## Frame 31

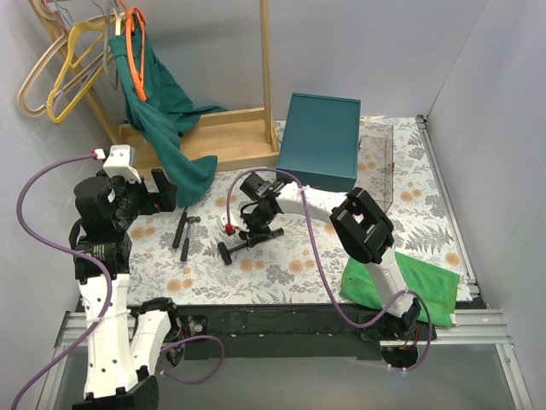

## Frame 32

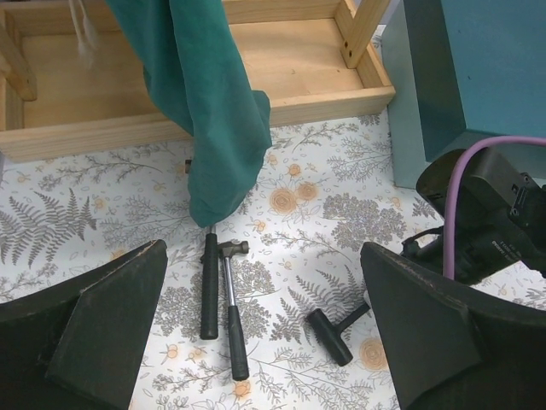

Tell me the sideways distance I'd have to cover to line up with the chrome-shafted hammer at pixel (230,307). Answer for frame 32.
4.1 cm left.
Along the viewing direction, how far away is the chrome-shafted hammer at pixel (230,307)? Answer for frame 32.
39.6 cm.
